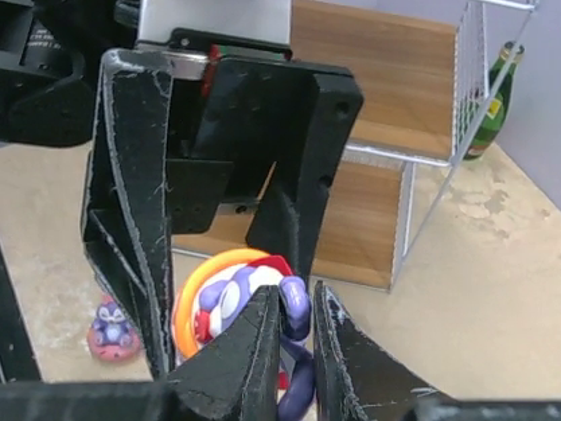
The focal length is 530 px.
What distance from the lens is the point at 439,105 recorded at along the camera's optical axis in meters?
0.491

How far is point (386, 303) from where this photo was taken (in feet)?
2.141

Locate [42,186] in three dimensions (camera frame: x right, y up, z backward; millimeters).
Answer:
(-323, 32, -729)

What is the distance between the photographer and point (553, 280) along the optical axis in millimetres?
682

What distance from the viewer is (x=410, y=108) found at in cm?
48.7

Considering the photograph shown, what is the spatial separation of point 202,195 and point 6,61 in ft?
0.435

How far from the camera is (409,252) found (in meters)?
0.644

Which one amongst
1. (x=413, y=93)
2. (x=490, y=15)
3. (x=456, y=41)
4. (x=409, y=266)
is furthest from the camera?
(x=490, y=15)

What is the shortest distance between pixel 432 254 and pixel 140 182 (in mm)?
569

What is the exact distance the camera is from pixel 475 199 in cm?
75.2

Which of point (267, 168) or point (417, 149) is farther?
point (417, 149)

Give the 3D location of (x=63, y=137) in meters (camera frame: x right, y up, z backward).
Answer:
(-0.119, 0.040, -0.296)

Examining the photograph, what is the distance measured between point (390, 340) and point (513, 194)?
1.007 feet

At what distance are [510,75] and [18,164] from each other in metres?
0.679

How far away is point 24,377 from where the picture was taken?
584 millimetres

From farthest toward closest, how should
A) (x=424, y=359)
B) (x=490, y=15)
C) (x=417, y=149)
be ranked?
1. (x=490, y=15)
2. (x=424, y=359)
3. (x=417, y=149)

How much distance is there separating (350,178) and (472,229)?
184mm

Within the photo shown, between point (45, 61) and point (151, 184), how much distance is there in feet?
0.399

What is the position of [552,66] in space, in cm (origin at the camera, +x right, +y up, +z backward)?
(35.6, 18.8, -68.1)

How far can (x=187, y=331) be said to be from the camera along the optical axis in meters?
0.186

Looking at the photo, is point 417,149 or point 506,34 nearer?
point 417,149

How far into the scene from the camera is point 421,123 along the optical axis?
47.7 cm

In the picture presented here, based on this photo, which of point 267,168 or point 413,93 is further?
point 413,93
